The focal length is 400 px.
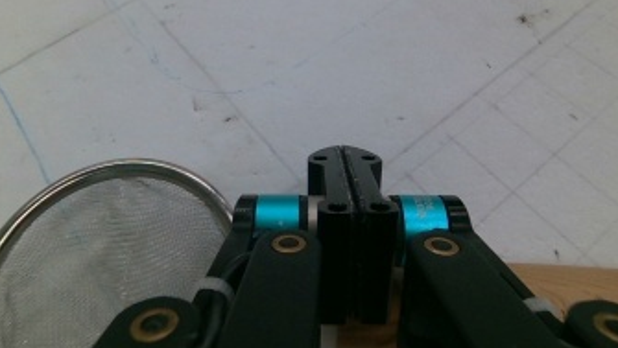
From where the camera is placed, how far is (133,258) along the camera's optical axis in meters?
0.104

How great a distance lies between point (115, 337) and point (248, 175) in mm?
78

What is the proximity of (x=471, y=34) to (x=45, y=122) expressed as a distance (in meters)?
0.158

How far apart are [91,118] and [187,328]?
4.48 inches

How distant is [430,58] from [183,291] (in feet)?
0.366

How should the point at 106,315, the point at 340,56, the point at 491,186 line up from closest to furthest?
the point at 106,315 < the point at 491,186 < the point at 340,56

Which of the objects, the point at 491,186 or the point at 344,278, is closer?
the point at 344,278

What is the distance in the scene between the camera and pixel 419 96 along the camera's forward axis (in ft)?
0.445

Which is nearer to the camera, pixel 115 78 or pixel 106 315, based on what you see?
pixel 106 315

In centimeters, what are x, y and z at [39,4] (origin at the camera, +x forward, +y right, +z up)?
(16.8, -11.7, 7.4)

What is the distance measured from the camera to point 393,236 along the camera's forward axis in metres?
0.074

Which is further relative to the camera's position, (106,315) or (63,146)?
(63,146)

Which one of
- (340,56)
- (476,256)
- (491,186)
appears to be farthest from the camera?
(340,56)

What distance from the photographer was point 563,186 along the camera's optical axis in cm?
11.9

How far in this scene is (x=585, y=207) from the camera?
11.5 centimetres

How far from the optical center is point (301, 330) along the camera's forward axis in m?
0.051

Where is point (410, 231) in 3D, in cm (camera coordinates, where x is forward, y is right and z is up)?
(7.5, 1.9, -1.1)

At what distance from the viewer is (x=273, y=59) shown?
0.481ft

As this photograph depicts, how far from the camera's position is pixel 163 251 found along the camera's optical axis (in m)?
0.104

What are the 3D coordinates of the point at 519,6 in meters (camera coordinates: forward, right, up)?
(0.151, 0.080, 0.064)

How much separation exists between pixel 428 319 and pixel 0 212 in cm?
13.3

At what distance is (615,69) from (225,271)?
14.7cm

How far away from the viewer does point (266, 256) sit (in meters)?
0.063
